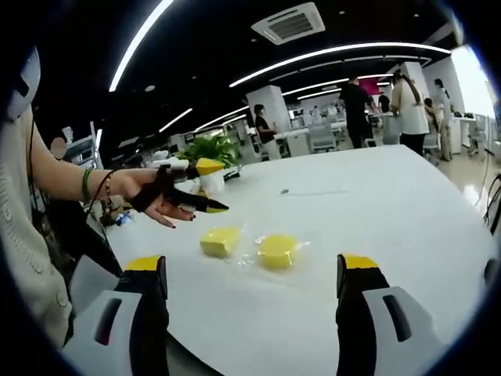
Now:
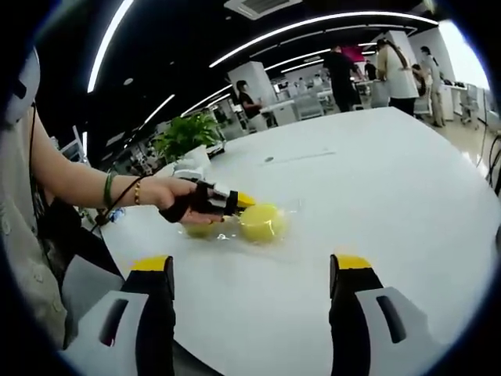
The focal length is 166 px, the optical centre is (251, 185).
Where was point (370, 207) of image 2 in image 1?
[373, 244]
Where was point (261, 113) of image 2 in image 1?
[275, 139]
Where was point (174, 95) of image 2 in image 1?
[191, 109]
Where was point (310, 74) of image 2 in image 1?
[325, 103]
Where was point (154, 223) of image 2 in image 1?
[166, 236]
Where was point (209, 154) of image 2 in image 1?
[224, 177]
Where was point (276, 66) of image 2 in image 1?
[294, 92]
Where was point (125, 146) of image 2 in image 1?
[137, 150]
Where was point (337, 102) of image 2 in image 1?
[350, 135]
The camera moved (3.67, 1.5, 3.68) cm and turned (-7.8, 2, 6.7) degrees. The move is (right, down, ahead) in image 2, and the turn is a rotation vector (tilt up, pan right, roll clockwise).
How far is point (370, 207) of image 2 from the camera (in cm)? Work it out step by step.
Match in image 1: (373, 244)
Lens distortion: too large to triangulate
Depth by eye ≈ 23.2 cm
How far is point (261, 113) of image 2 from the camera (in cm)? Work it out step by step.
Match in image 1: (275, 139)
Lens distortion: too large to triangulate
Depth by eye ≈ 305.2 cm
